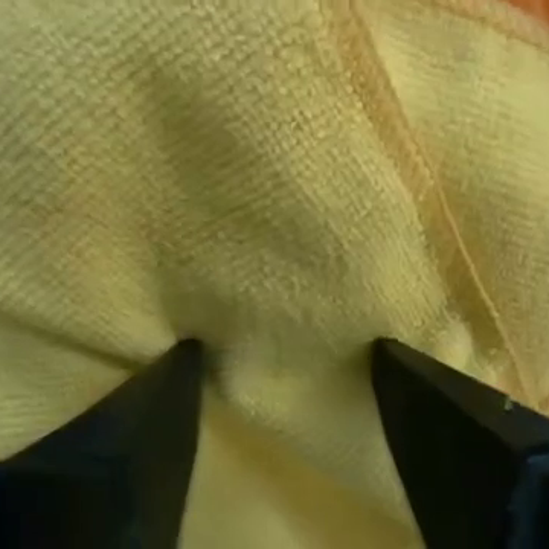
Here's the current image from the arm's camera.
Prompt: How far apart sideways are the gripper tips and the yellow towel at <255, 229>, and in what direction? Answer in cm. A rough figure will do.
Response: 1 centimetre left.

